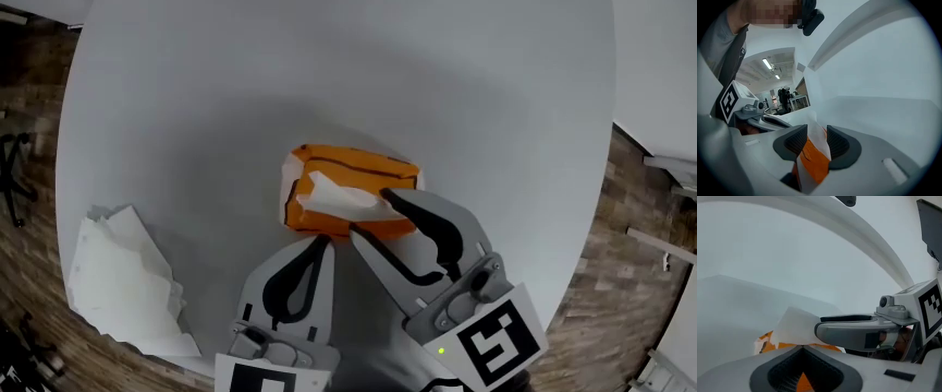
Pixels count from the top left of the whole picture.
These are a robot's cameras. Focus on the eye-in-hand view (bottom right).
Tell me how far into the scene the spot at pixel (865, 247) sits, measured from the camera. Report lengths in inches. 35.3 inches, roughly.
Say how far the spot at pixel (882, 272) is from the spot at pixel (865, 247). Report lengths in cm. Roughly 43.5 centimeters in a straight line.
